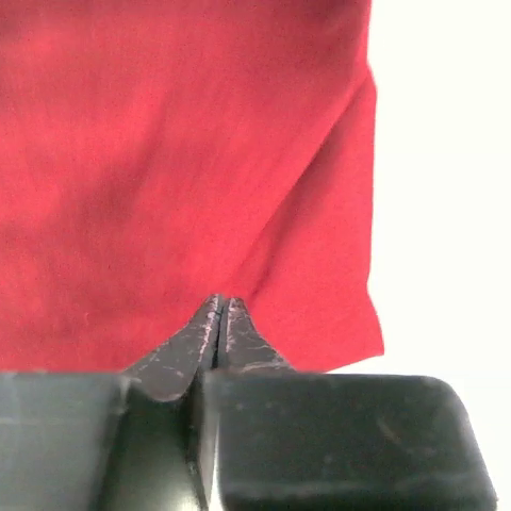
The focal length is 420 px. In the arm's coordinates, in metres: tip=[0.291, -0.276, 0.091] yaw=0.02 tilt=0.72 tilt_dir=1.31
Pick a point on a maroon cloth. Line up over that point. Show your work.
Maroon cloth: at (121, 160)
Spot straight below the gripper: (204, 272)
Gap right in the image ≈ -0.035 m
Gap up in the image ≈ 0.053 m
Image right, in the arm's axes = (cos(yaw), sin(yaw)) = (cos(0.02), sin(0.02)) = (1.000, 0.020)
Image up, in the arm's axes = (-sin(yaw), cos(yaw)) = (-0.020, 1.000)
Move = gap right × image right + gap up × image up = -0.035 × (1.000, 0.020) + 0.053 × (-0.020, 1.000) = (-0.036, 0.052) m
New position = tip + move = (0.291, -0.276) + (-0.036, 0.052) = (0.255, -0.224) m
Length of the move = √((-0.036)² + 0.052²) = 0.063 m
Already lined up (within 0.02 m)? 0.063 ≥ 0.02, so no
